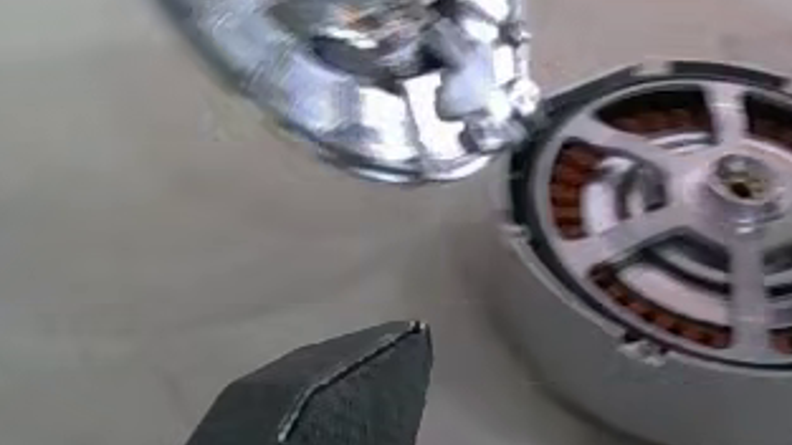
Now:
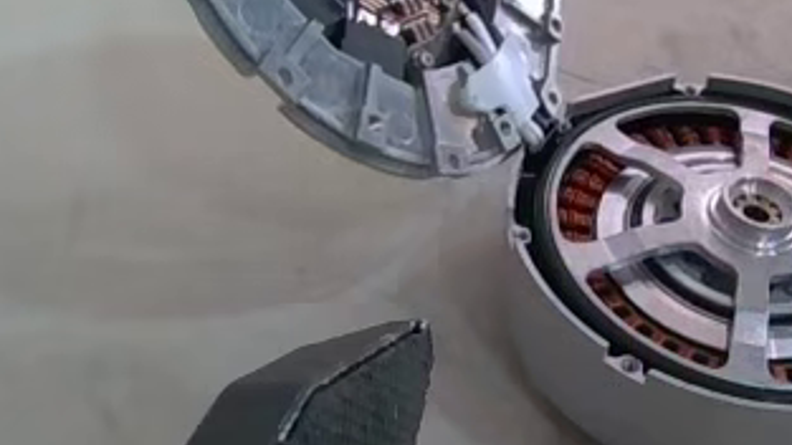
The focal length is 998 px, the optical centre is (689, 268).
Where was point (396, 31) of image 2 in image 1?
moved
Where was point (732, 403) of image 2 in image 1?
moved
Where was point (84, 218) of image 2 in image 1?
[268, 214]
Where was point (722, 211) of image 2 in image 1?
moved
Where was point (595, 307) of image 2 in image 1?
moved
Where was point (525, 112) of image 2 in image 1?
moved
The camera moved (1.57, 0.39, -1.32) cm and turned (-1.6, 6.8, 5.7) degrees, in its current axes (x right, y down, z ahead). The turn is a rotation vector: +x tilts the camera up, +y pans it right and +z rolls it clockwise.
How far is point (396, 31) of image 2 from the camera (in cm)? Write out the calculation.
In image 1: it moved, so can't triangulate
Estimated depth ~ 18.1 cm
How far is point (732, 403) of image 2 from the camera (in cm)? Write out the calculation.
In image 1: it moved, so can't triangulate
Estimated depth ~ 17.7 cm
